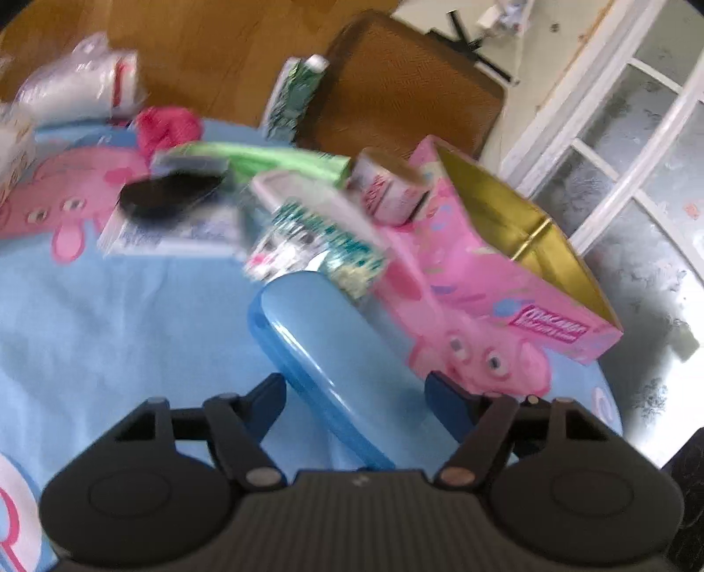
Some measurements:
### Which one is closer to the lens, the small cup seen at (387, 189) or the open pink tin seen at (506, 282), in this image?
The open pink tin.

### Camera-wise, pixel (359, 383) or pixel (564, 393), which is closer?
Pixel (359, 383).

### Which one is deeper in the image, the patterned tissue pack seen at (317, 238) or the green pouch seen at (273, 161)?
The green pouch.

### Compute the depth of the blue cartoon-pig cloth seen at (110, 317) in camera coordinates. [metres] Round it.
Roughly 0.14 meters.

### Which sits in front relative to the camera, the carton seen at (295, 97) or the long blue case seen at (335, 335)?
The long blue case.

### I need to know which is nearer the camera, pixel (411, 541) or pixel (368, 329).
Pixel (411, 541).

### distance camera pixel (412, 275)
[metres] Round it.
Roughly 0.29 meters.

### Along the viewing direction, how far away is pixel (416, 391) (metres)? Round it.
Roughly 0.15 meters.

